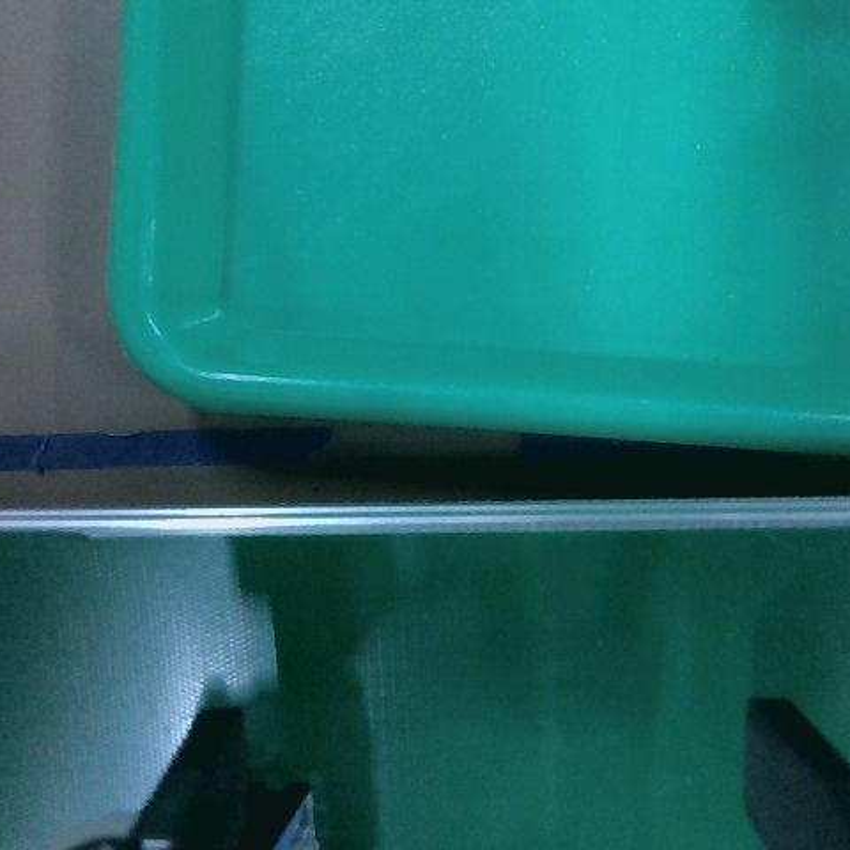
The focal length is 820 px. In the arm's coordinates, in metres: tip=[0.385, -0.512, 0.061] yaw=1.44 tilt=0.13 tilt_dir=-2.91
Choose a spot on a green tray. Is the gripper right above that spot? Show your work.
Green tray: pixel (666, 220)
Where the gripper would land: (489, 721)
Gap right in the picture: about 0.050 m
Gap up in the picture: about 0.110 m
Picture right, in the arm's axes = (cos(yaw), sin(yaw)) = (cos(1.44), sin(1.44)) = (0.130, 0.991)
Picture up, in the arm's axes = (-sin(yaw), cos(yaw)) = (-0.991, 0.130)
Move = gap right * picture right + gap up * picture up = 0.050 * (0.130, 0.991) + 0.110 * (-0.991, 0.130) = (-0.103, 0.064) m
New position = tip + move = (0.385, -0.512) + (-0.103, 0.064) = (0.282, -0.448) m
Length of the move = sqrt((-0.103)^2 + 0.064^2) = 0.121 m
Lined up (within 0.02 m)? 0.121 >= 0.02, so no
